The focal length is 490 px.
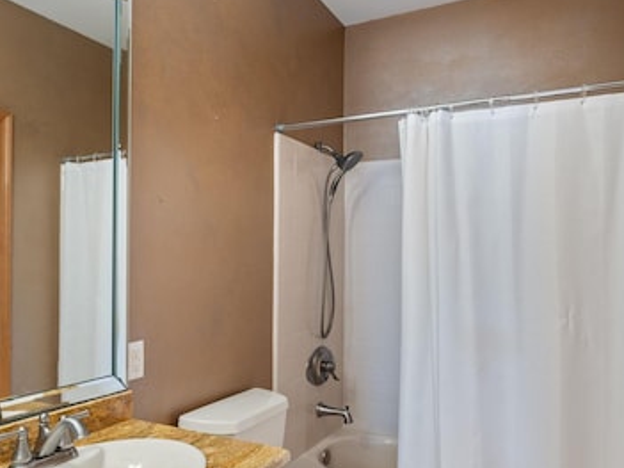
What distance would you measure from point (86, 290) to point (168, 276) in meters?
0.27

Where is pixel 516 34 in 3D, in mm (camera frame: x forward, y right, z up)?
(2569, 1025, 996)

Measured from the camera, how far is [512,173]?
6.07 feet

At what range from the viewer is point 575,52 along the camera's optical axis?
2.47 m

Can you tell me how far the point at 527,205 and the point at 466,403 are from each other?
0.75 m

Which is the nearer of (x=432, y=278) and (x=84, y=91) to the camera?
(x=84, y=91)

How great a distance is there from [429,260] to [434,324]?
0.24 m

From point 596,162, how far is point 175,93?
4.75ft

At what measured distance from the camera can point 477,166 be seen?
1.89 metres

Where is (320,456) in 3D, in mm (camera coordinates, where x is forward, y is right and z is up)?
(2319, 39, -1071)

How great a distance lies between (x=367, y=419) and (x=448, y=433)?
93 centimetres

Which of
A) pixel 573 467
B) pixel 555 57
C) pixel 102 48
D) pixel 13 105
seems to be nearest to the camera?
pixel 13 105

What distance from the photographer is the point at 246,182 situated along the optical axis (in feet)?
6.47

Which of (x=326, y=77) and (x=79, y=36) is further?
(x=326, y=77)

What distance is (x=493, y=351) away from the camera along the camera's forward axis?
1.82m

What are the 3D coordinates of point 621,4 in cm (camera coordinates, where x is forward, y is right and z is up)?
(239, 143, 106)

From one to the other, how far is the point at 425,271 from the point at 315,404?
3.23 feet

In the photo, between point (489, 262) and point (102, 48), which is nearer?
point (102, 48)

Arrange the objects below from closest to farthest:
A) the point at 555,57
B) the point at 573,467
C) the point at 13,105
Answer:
the point at 13,105 < the point at 573,467 < the point at 555,57

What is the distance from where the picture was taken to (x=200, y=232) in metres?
1.71

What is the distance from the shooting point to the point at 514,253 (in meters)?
1.83

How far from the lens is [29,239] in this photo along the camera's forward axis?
1.24 metres

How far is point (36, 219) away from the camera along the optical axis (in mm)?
1259
